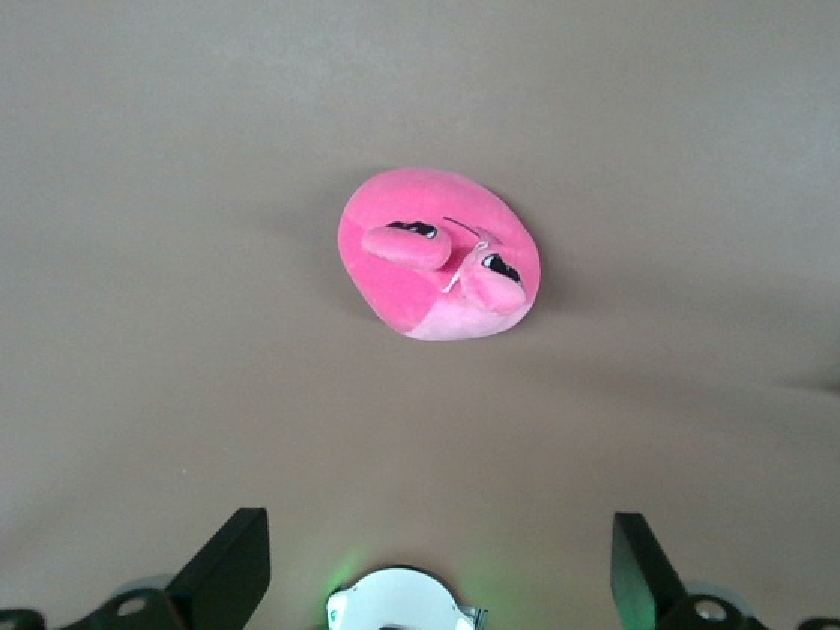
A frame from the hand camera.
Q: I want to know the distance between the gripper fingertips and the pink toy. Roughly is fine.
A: around 27cm
